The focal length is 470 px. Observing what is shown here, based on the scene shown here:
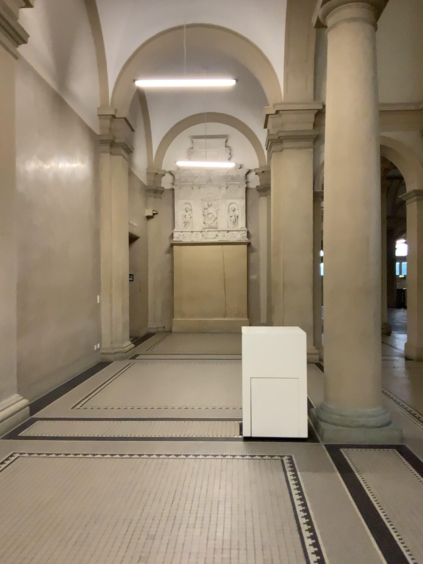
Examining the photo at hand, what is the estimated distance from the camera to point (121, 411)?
4.97m

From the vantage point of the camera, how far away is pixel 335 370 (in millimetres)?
4480

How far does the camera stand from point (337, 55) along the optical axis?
14.9 feet

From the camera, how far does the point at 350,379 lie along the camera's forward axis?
4410 mm

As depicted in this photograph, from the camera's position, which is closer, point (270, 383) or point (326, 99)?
point (270, 383)

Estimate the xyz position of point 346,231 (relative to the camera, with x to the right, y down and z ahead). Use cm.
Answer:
(126, -46, 441)

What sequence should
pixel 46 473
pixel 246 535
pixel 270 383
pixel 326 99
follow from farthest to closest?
pixel 326 99, pixel 270 383, pixel 46 473, pixel 246 535

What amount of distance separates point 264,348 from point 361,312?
0.98 metres

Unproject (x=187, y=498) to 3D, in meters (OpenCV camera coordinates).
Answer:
(-0.17, 1.48, 3.19)

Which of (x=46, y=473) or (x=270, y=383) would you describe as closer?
(x=46, y=473)

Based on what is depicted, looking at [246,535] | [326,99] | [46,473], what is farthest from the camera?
[326,99]

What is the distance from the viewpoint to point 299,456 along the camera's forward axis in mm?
3934

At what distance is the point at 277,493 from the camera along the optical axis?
3246 millimetres

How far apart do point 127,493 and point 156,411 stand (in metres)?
1.71

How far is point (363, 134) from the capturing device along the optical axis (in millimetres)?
4375

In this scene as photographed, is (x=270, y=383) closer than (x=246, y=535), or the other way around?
(x=246, y=535)

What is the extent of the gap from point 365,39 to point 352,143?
3.22ft

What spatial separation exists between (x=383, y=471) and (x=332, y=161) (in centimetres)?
277

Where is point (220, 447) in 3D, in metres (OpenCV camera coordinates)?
(0.07, 1.48, 4.14)

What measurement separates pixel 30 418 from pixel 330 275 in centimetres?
336

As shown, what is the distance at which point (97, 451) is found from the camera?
4023 mm

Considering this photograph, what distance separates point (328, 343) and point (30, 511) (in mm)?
2878

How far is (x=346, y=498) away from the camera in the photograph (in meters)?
3.18
